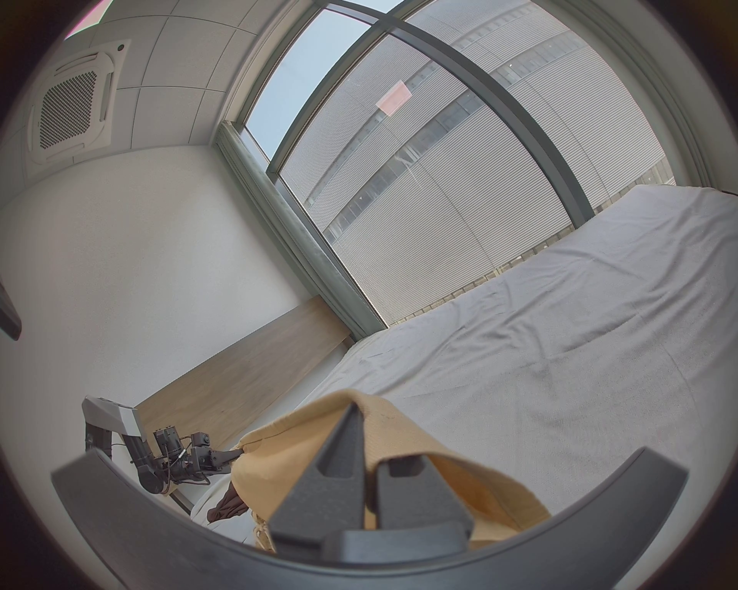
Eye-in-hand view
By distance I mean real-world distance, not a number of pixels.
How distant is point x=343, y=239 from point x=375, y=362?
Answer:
37.4 inches.
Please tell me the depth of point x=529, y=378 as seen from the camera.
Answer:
11.6 inches.
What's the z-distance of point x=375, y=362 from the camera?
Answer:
35.9 inches.
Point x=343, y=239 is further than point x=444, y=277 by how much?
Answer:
11.4 inches.
